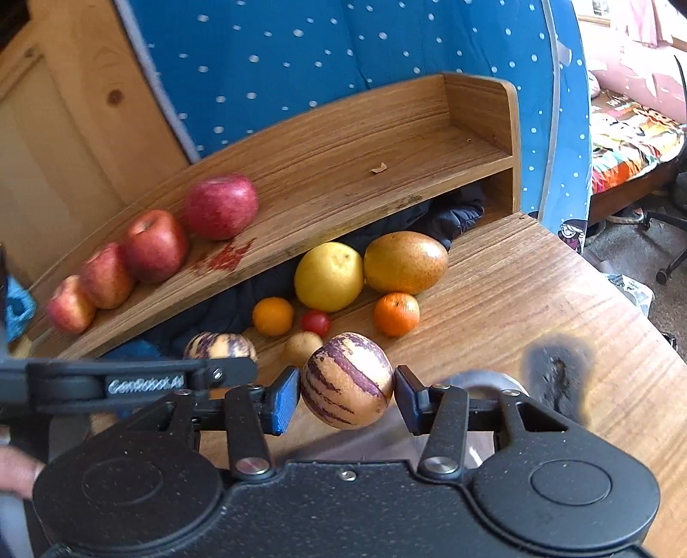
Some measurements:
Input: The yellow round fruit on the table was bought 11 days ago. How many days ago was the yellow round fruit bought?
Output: 11 days ago
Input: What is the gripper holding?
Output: A round, purple-striped cream fruit
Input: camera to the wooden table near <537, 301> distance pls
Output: approx. 8.8 in
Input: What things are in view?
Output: A black gripper, apples and other fruit, a wooden table with a raised shelf, a blue dotted curtain and a bed.
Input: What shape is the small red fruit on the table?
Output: Round
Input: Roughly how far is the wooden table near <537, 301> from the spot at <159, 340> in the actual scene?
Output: approx. 13.4 in
